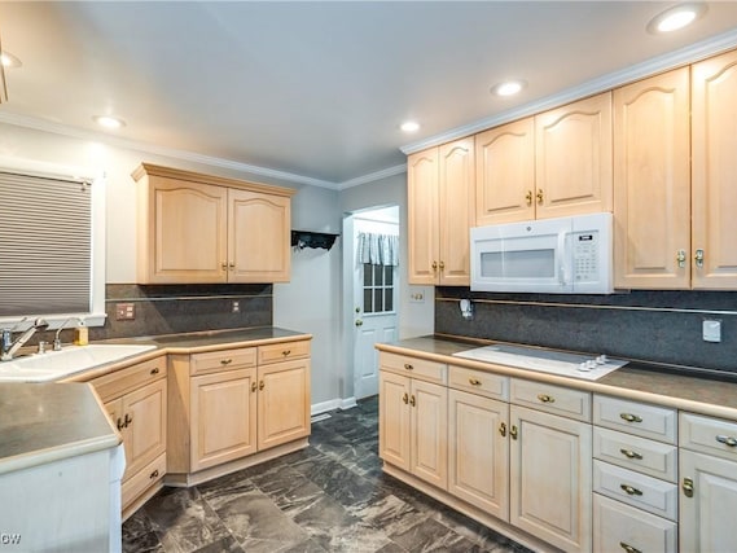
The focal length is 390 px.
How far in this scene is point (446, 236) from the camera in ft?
9.11

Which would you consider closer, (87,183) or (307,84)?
(307,84)

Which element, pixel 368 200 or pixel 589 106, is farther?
pixel 368 200

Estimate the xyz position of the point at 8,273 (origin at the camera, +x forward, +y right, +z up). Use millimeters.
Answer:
(2382, -2222, 16)

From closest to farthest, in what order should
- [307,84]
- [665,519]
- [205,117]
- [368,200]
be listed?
[665,519]
[307,84]
[205,117]
[368,200]

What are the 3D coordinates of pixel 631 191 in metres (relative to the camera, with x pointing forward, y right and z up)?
(1.96, 1.31, 0.42)

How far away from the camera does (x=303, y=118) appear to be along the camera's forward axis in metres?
2.52

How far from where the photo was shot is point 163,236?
2.80 meters

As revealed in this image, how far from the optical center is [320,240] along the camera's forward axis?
3997 mm

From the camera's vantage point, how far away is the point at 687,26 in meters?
1.62

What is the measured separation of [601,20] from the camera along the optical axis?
1572 millimetres

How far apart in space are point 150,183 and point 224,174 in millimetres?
809

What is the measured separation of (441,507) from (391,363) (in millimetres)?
921

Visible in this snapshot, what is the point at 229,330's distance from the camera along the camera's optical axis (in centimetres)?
338

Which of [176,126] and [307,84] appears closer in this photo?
[307,84]

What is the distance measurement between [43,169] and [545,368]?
10.9ft

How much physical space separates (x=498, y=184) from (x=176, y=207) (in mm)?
2256

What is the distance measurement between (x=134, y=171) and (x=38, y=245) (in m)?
0.81

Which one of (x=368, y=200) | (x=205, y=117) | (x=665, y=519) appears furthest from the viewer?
(x=368, y=200)

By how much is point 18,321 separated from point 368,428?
278 centimetres

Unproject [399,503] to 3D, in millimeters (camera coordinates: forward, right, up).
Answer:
(2462, 196, -1425)

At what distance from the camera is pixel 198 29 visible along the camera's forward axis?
161 cm

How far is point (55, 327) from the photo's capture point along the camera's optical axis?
8.38 feet
